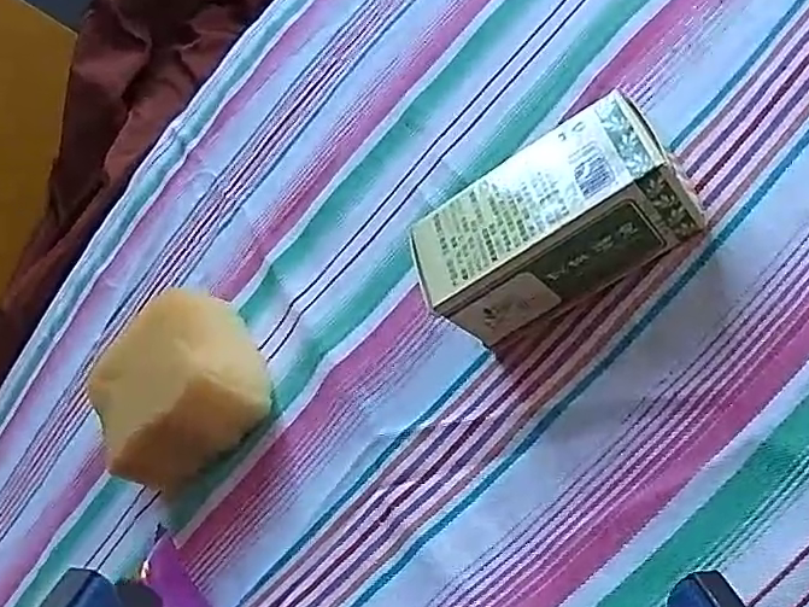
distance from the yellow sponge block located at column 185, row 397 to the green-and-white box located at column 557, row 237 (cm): 14
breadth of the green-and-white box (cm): 4
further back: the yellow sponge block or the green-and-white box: yellow sponge block
